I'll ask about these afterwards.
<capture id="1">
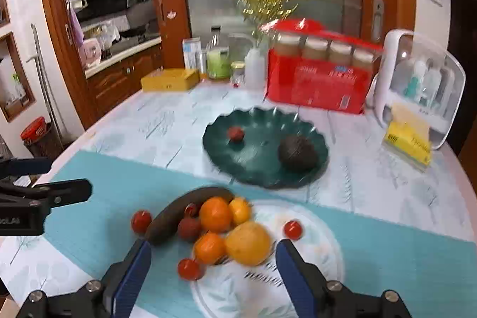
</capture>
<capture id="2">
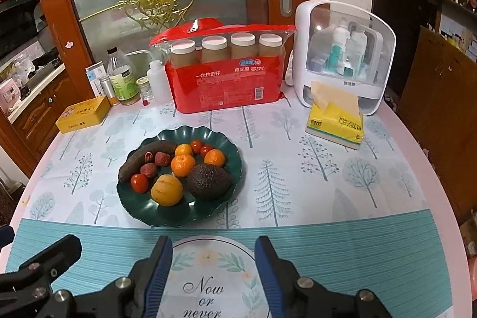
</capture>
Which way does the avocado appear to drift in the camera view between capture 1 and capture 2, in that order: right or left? left
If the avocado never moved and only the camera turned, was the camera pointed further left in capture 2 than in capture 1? no
